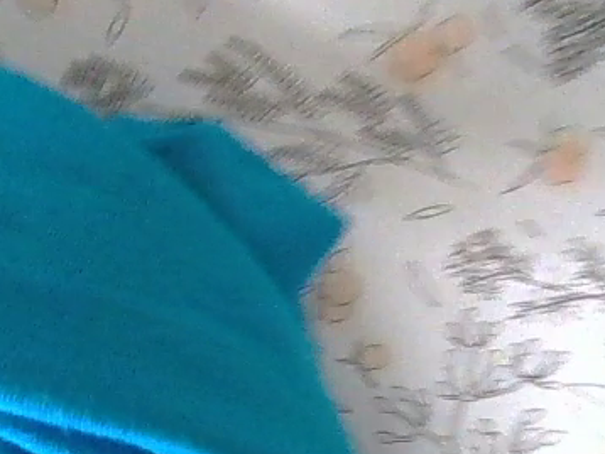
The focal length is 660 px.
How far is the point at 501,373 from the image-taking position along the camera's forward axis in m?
0.17

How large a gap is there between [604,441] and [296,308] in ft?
0.32

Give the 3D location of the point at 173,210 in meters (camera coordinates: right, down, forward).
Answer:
(-0.026, -0.003, 0.134)

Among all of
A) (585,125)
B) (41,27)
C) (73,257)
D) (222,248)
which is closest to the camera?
(73,257)

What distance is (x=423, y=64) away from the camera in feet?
0.55

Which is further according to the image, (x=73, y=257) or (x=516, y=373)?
(x=516, y=373)

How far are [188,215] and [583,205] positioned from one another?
10.6 cm

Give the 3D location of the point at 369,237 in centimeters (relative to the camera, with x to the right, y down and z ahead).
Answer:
(1.7, 0.3, 16.8)

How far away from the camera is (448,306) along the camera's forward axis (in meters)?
0.17

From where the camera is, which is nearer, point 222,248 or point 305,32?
point 222,248

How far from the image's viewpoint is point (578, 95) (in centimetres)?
17.5

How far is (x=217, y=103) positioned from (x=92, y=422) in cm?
9.1

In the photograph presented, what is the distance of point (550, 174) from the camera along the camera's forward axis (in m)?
0.17

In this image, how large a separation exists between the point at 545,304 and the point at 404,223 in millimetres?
45

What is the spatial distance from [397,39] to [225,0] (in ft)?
0.14

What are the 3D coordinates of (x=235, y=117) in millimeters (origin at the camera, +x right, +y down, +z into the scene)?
(-16, -26, 162)

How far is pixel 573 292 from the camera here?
6.98 inches

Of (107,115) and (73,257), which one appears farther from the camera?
(107,115)

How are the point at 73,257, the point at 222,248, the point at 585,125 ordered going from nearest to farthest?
the point at 73,257, the point at 222,248, the point at 585,125

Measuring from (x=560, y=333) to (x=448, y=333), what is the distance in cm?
3.2

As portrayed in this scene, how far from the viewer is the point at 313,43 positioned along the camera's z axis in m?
0.16

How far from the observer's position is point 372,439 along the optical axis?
0.17 metres

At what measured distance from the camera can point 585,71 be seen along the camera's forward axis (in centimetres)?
17.5
